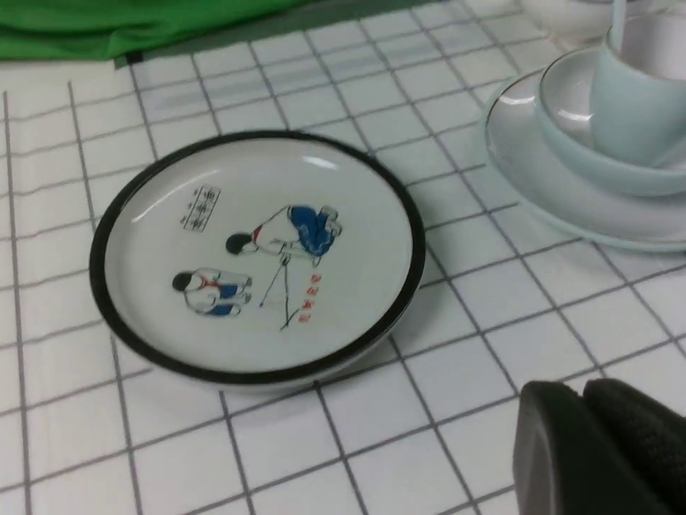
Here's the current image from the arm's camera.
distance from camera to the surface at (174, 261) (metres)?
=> 0.380 m.
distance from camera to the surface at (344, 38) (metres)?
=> 0.542 m.
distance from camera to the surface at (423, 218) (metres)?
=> 0.416 m.
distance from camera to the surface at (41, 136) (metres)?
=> 0.461 m.
